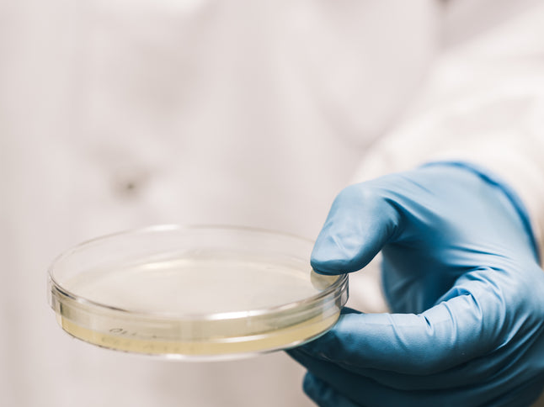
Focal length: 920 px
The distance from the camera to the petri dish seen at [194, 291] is 30.4 centimeters.
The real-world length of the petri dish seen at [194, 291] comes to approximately 9.7 centimeters.
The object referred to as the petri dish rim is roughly 8.8 centimeters long.
